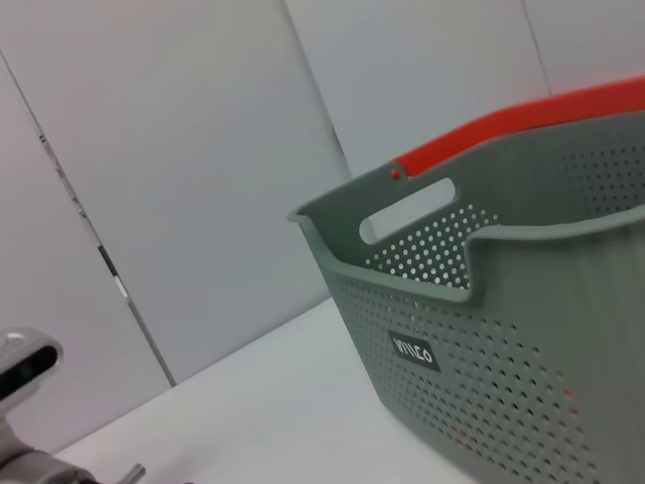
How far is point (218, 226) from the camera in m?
0.869

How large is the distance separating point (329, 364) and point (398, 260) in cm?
18.4

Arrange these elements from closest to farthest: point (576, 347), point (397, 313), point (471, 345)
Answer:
point (576, 347)
point (471, 345)
point (397, 313)

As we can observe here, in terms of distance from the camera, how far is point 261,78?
0.872 meters

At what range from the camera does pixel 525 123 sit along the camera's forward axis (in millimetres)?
584

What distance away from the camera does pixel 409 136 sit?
77.7 centimetres

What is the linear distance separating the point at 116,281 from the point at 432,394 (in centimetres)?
54.8

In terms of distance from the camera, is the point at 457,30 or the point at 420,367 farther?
the point at 457,30

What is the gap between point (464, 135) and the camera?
60.8cm

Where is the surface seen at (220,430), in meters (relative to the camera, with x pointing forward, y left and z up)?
(0.670, 0.119, -0.204)

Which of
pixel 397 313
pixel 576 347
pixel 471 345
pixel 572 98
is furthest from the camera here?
pixel 572 98

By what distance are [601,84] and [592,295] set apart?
0.337 m

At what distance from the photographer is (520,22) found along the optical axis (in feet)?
1.879

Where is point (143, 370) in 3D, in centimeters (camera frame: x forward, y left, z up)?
(85.0, 25.6, -17.6)

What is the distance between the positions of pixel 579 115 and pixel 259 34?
1.623 feet

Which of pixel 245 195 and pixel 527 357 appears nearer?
pixel 527 357

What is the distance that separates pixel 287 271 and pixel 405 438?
442 millimetres

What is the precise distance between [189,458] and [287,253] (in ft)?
1.163

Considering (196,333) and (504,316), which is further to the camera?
(196,333)

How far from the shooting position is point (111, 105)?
80.1cm

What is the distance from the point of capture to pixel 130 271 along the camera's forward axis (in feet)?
2.728

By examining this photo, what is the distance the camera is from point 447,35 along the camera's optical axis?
65.7 cm

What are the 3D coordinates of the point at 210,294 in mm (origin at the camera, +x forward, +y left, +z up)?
(875, 170, -73)
